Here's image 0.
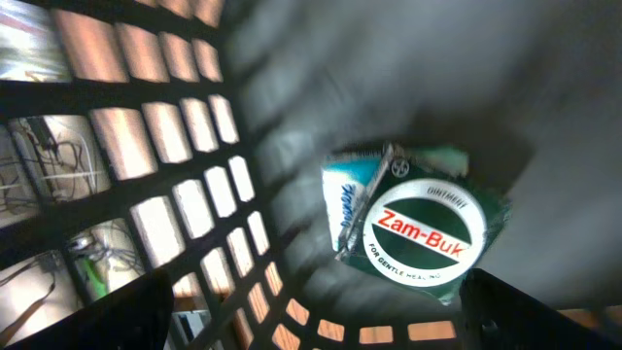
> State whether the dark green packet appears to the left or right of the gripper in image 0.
right
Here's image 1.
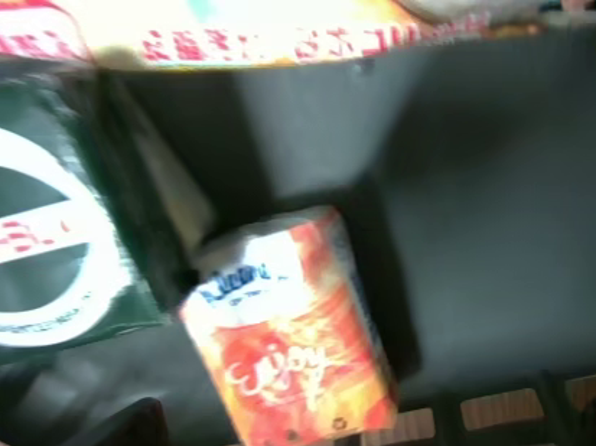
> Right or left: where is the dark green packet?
left
